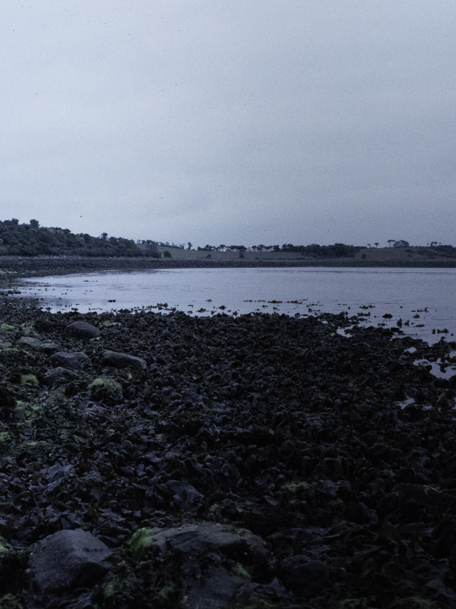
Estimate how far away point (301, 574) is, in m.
3.619
